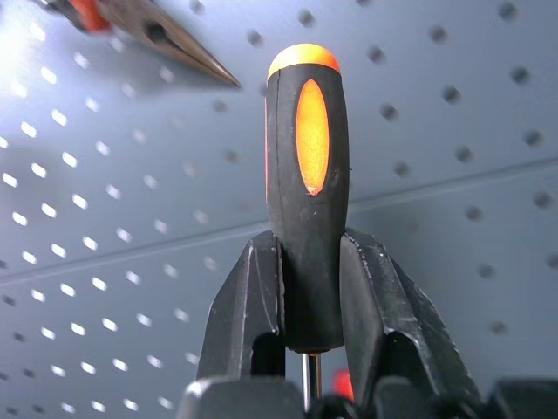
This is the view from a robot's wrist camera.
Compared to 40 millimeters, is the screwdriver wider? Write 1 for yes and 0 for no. 0
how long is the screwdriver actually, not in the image ~95 millimeters
